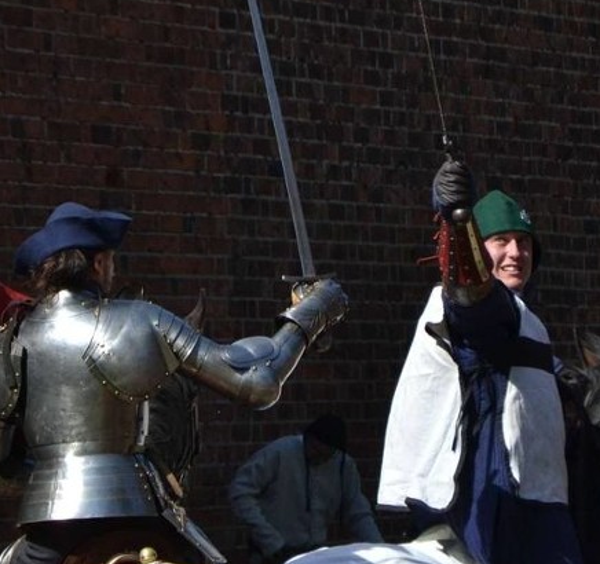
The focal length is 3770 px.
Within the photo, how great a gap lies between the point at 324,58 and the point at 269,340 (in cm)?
1120

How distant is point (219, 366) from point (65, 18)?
9.05m

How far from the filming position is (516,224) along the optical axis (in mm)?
11381

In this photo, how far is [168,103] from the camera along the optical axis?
18760 millimetres

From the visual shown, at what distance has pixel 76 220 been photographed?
9590 millimetres

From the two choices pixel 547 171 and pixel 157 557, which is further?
pixel 547 171

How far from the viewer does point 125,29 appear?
60.5 ft

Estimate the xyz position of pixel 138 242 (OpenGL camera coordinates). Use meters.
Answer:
(-0.79, 0.19, -18.41)

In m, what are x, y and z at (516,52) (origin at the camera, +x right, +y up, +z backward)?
(1.31, 1.38, -22.75)

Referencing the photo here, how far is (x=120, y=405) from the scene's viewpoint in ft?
29.7

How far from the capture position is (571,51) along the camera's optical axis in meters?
23.5

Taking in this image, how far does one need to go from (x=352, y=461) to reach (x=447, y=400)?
9213 millimetres

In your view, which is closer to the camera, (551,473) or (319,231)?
(551,473)

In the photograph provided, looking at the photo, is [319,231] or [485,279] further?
[319,231]

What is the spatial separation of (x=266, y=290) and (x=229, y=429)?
0.82 meters

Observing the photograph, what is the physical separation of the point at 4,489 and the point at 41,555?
0.62 metres

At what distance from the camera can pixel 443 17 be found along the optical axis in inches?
861

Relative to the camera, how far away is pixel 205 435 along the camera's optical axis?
61.8 ft

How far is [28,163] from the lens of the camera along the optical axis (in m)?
17.5

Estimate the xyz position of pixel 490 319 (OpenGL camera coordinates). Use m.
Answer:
(0.50, -0.10, -9.84)

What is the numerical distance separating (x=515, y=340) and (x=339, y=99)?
34.4 ft
